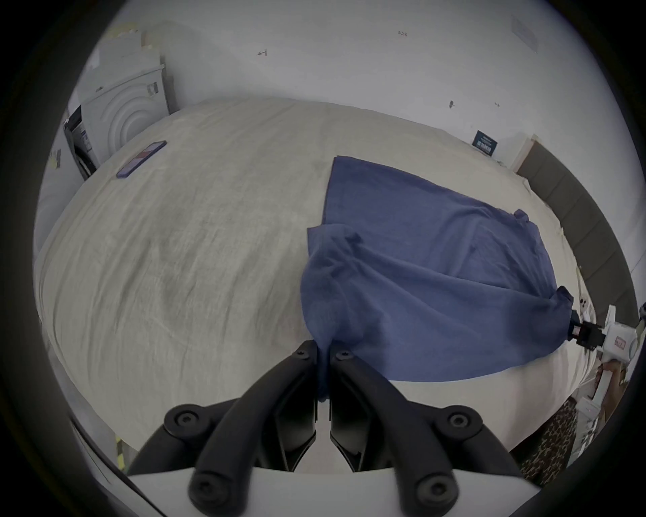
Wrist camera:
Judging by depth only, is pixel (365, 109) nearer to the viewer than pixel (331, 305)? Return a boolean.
false

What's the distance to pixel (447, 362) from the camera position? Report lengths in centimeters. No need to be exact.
15 centimetres

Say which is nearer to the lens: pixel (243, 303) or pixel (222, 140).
pixel (243, 303)

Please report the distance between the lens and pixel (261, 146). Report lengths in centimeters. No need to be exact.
33 centimetres

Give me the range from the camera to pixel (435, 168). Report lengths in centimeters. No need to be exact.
38 centimetres

